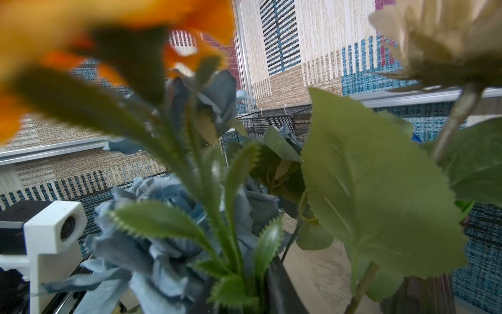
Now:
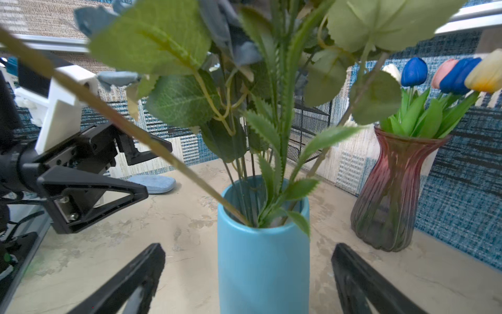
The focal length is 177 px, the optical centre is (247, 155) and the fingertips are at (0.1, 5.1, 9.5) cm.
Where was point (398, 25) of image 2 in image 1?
[383, 246]
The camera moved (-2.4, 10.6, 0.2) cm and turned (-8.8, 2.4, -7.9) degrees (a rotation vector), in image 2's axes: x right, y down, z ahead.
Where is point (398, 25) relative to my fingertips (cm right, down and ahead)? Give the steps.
Same point in image 1: (383, 246)
Lens distortion: small
Without the rotation = (383, 246) rotated by (8.8, -2.4, 7.9) degrees = (352, 227)
Shift in y = 227 - 25 = 202 px
Pixels from centre = 227 - 155 = 72 px
Depth = (focal length * move down - pixels from centre * move ahead) / shift = (177 * 10.6 - 72 * 0.2) / 202 = (1876.2 - 14.4) / 202 = 1861.8 / 202 = 9.2 cm
Right of the camera ≈ 7.8 cm
Down from the camera ≈ -6.4 cm
Offset = (right, down, depth) - fingertips = (7.8, -6.4, 9.2) - (0.1, 5.1, 9.5) = (7.7, -11.5, -0.3) cm
Between the fingers? no
